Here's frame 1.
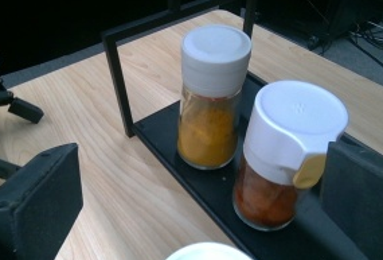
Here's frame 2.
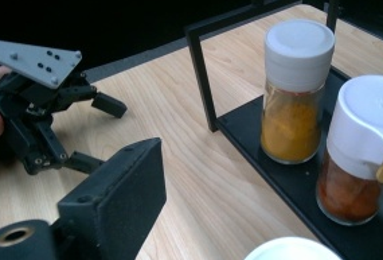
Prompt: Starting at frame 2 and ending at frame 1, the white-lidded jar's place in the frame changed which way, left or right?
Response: Left

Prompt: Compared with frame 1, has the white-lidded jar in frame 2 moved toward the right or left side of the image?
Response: Right

